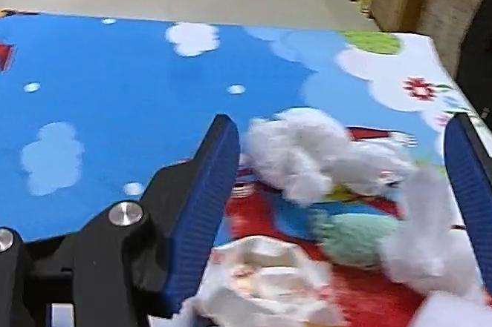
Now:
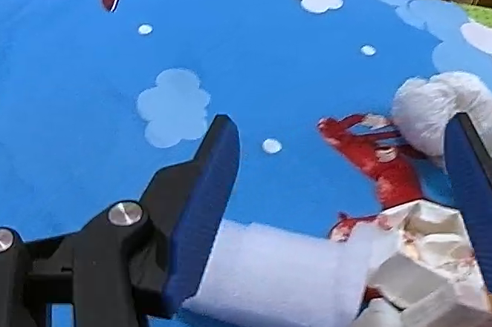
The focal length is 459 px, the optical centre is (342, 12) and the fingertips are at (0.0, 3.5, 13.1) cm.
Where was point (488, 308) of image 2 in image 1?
out of view
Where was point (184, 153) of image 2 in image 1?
[60, 197]
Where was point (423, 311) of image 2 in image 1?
out of view
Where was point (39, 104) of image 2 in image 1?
out of view
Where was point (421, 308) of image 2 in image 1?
out of view
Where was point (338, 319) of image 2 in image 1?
out of view
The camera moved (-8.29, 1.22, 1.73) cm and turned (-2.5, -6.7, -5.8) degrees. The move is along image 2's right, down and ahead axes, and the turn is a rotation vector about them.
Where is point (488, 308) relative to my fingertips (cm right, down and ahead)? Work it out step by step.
Same point in image 1: out of view, so can't triangulate
Depth by eye ≈ 18.3 cm
Right of the camera ≈ 7.2 cm
Down from the camera ≈ 14.6 cm
Offset = (right, down, depth) − fingertips = (7.2, 14.6, 18.3) − (0.0, 3.5, 13.1) = (7.2, 11.1, 5.2) cm
Is that point where the fingertips would close? no
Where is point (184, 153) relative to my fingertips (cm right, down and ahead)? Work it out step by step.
Same point in image 1: (60, 197)
Lens distortion: too large to triangulate
Depth by eye ≈ 28.2 cm
Right of the camera ≈ -10.5 cm
Down from the camera ≈ 9.4 cm
Offset = (right, down, depth) − fingertips = (-10.5, 9.4, 28.2) − (0.0, 3.5, 13.1) = (-10.5, 5.9, 15.1) cm
Is that point where the fingertips would close? no
